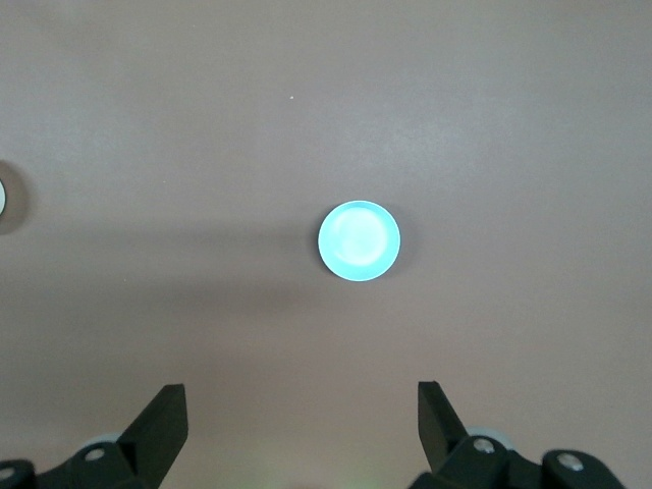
- the blue bowl at pixel (358,240) depth estimate: 0.622 meters
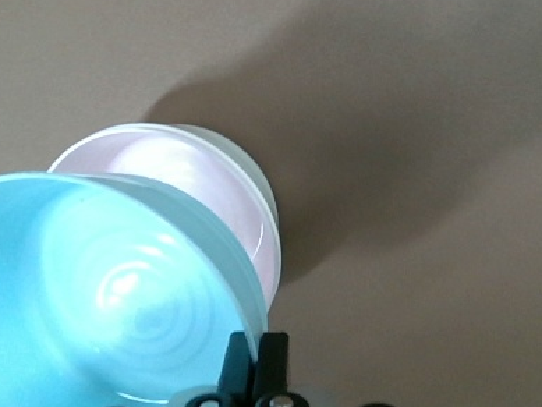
- the light blue bowl at pixel (68,303) depth estimate: 0.206 meters
